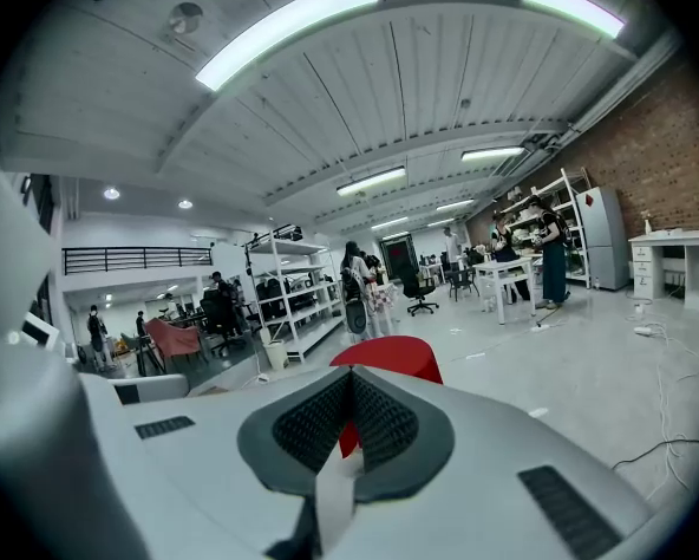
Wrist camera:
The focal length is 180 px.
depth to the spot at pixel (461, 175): 11.0 feet
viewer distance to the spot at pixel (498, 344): 4.7 feet
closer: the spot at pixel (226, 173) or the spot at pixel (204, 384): The spot at pixel (204, 384)
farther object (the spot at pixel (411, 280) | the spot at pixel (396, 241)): The spot at pixel (396, 241)
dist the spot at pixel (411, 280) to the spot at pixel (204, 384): 11.8 feet
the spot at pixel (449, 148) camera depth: 7.7 feet
